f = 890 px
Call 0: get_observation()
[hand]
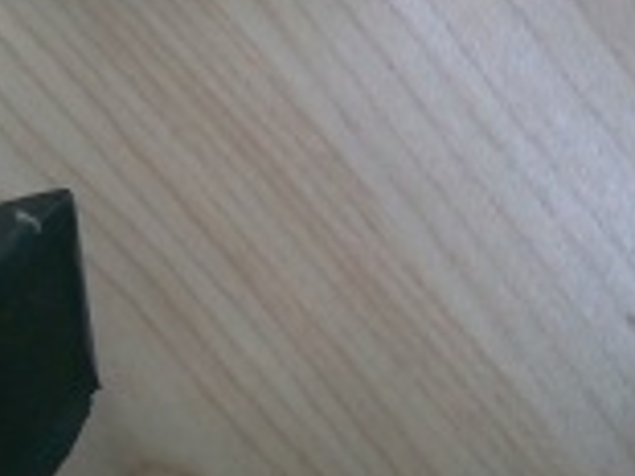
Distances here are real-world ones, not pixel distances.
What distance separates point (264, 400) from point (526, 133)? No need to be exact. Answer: 5 centimeters
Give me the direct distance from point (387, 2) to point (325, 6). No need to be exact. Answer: 1 centimeter
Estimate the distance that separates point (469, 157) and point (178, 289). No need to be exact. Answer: 5 centimeters
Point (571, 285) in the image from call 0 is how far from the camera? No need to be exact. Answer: 12 centimeters
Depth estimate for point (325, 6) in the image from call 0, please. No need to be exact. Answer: 14 centimeters
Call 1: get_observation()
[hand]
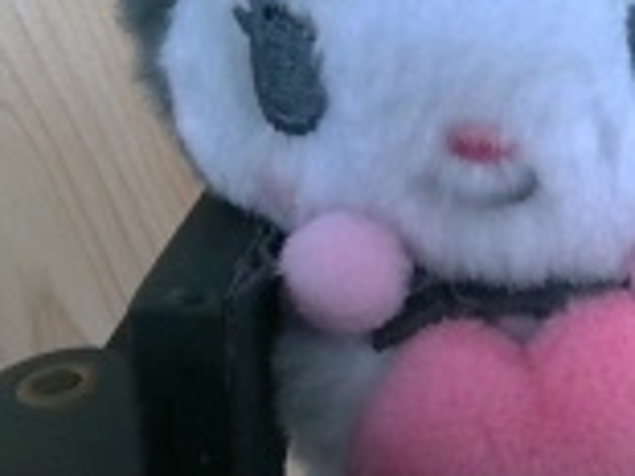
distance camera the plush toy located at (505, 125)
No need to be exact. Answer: 7 centimeters
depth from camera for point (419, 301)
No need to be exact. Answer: 8 centimeters
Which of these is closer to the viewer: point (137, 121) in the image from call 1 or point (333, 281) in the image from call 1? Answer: point (333, 281) in the image from call 1
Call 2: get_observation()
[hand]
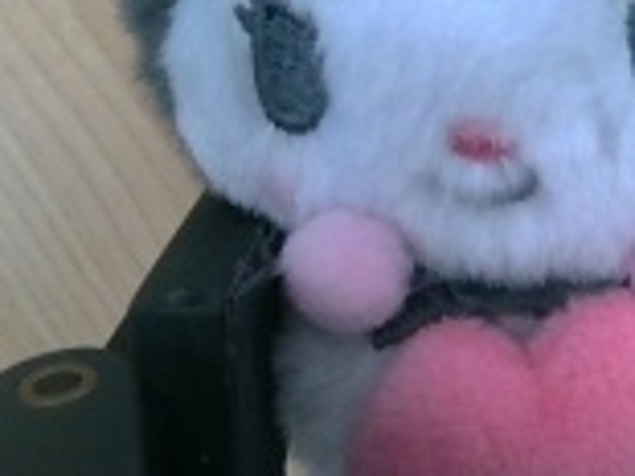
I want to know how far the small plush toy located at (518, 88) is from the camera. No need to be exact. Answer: 7 centimeters
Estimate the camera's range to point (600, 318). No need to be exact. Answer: 7 centimeters
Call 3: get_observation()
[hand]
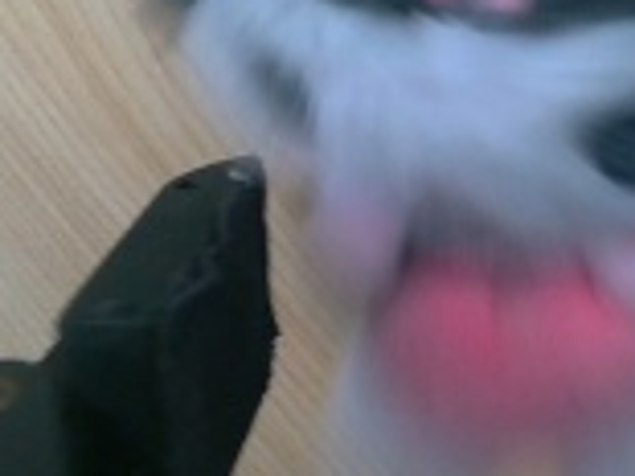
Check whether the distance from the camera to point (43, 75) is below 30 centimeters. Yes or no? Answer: yes
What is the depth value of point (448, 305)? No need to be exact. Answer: 7 centimeters
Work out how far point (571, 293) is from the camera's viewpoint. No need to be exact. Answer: 7 centimeters
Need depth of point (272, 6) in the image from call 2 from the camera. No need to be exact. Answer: 7 centimeters
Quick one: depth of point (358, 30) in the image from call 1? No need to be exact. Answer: 7 centimeters
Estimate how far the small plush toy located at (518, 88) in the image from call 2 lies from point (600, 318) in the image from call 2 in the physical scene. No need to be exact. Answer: 2 centimeters
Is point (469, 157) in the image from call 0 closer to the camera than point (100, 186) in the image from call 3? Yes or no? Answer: yes
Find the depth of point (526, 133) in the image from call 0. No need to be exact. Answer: 13 centimeters
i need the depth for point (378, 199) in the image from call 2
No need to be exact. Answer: 7 centimeters
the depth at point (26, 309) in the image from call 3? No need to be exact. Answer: 23 centimeters
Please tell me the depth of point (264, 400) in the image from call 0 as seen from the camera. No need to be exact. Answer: 13 centimeters
